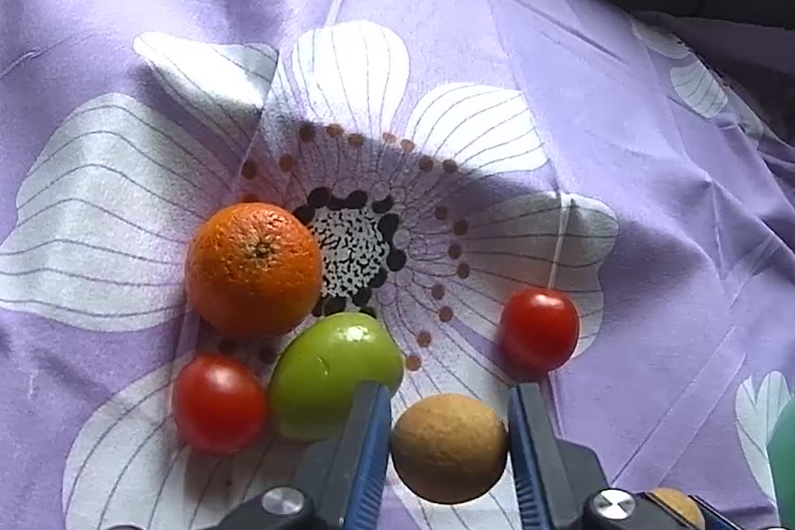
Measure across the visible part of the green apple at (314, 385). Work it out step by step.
Actual span ≈ 4.1 cm
Edges: (273, 417), (387, 332)
Apparent span = √((387 − 273)² + (417 − 332)²) = 142 px
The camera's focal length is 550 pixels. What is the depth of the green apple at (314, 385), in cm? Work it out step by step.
Depth = focal length × actual span / apparent span = 550 × 4.1 / 142 = 15.9 cm
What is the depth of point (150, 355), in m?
0.140
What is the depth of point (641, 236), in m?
0.247
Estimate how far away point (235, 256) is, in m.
0.144
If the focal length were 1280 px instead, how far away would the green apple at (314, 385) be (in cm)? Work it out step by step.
Depth = focal length × actual span / apparent span = 1280 × 4.1 / 142 = 37.0 cm
